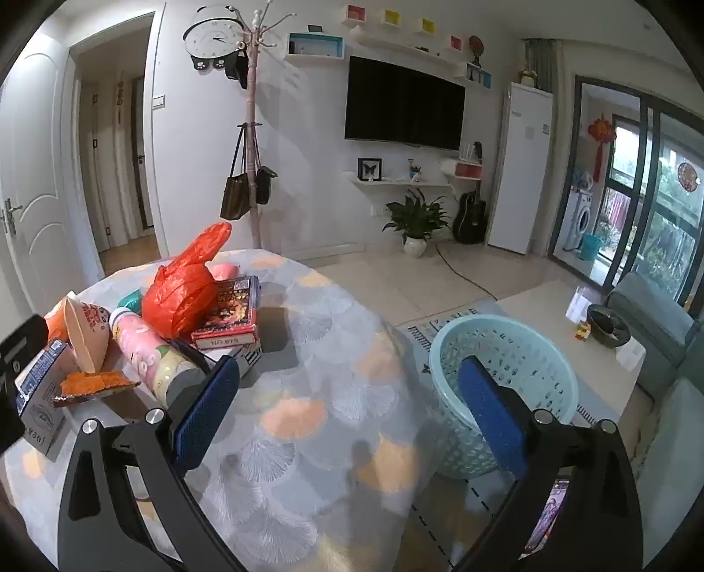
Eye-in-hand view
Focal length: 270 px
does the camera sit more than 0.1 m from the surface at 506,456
no
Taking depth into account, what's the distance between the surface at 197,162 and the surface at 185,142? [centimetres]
16.4 cm
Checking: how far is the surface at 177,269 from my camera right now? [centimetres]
21.4 cm
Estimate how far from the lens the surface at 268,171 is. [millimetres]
1401 mm
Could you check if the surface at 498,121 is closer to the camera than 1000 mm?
no
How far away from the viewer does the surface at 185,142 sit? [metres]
1.276 m
